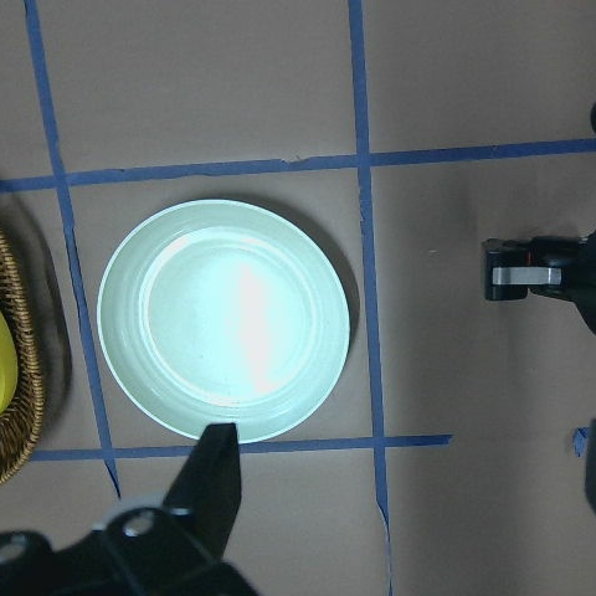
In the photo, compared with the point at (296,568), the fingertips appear higher.
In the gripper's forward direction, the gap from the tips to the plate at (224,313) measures 304 millimetres.
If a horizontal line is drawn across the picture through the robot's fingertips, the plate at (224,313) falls above it.
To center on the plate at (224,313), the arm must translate left.
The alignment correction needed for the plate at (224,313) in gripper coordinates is 136 millimetres to the left and 39 millimetres down.
